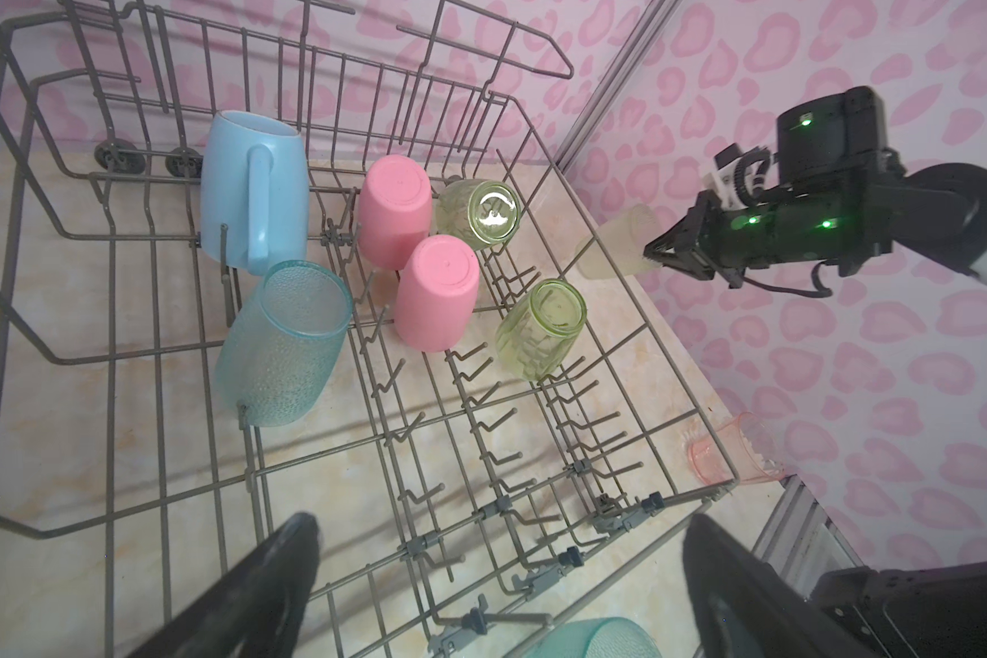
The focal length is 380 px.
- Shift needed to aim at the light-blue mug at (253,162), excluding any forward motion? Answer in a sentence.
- Translate 0.177m left and 0.059m up.
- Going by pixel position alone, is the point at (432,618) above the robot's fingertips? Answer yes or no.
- No.
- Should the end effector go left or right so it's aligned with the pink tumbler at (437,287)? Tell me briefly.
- Left, I think.
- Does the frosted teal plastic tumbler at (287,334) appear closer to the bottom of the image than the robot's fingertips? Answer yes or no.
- No.
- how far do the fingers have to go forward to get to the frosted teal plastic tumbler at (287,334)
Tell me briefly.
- About 0.144m.
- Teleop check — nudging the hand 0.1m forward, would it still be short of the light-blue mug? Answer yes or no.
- yes
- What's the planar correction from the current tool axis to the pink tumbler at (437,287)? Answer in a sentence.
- You'd move 0.045m left and 0.031m down.
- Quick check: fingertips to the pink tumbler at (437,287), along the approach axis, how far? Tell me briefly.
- 0.232m from the fingertips.
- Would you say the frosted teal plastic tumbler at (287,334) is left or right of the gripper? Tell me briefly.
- Should be left.
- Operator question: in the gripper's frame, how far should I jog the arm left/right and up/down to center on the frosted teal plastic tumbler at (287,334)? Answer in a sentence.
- Shift 0.126m left and 0.024m down.
